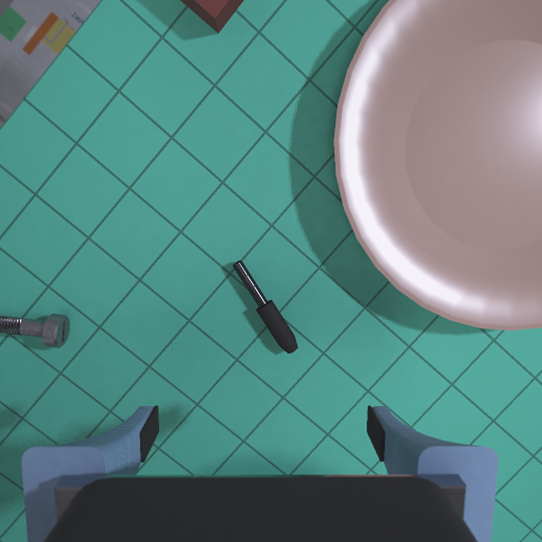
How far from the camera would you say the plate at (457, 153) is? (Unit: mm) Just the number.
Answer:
244
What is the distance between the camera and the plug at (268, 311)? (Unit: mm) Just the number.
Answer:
246
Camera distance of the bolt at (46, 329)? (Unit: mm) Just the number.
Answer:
236
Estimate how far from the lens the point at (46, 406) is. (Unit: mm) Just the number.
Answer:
261
